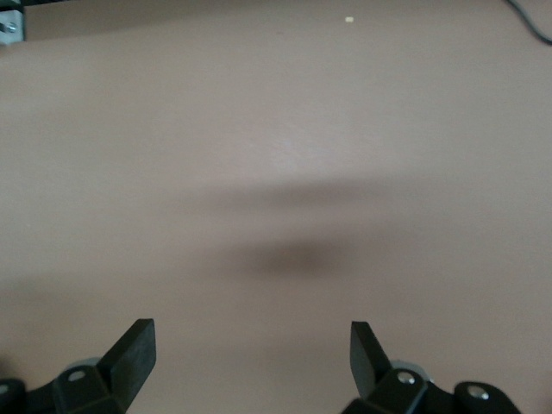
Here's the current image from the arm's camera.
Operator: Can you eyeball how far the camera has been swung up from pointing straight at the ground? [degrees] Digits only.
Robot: 9
